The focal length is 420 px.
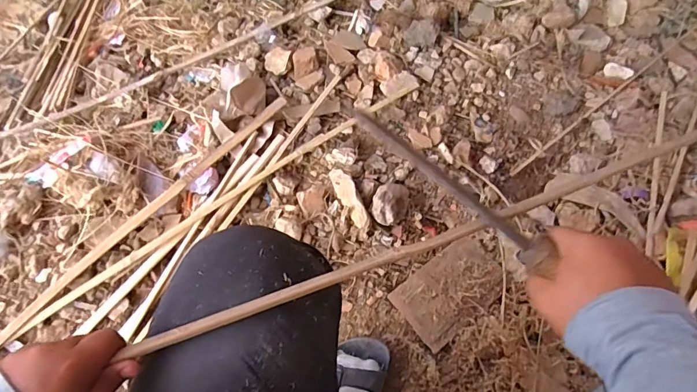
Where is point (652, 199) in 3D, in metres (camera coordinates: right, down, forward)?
(0.558, 0.007, 0.776)

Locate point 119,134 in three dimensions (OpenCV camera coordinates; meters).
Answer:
(-0.502, -0.135, 0.930)

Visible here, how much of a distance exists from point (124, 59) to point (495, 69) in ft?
3.007

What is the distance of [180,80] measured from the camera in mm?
1019

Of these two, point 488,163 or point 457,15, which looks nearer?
point 488,163

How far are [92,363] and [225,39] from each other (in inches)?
35.67

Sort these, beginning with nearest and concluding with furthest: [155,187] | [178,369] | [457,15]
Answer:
1. [178,369]
2. [155,187]
3. [457,15]

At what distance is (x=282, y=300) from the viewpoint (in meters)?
0.377

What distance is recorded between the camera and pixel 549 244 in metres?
0.357

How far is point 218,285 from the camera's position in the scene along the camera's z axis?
39.1cm

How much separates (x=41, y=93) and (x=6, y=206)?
0.314 meters

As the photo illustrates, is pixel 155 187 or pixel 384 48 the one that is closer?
pixel 155 187

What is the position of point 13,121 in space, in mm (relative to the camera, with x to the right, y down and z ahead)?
(-765, -171, 966)

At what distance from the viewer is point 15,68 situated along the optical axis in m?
1.053

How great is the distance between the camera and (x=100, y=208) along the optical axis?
839mm

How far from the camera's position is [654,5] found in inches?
41.85

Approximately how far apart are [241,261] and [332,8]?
0.892 meters

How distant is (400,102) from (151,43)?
660mm

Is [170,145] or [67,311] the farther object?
[170,145]

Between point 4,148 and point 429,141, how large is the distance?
94.7cm

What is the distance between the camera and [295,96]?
0.966 m

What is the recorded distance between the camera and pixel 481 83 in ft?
3.255

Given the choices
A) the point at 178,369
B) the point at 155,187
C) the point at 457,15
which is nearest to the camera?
the point at 178,369
